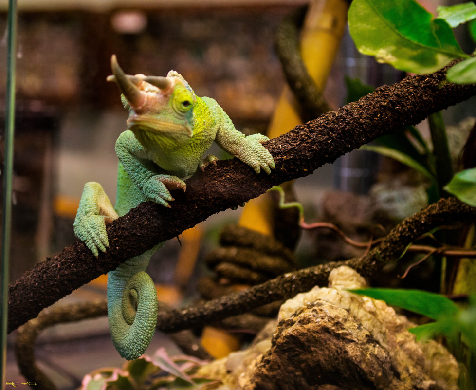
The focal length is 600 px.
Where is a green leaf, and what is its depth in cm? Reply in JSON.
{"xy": [414, 301], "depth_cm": 38.8}
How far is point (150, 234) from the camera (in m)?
0.442
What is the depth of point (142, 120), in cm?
38.8
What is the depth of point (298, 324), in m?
0.458
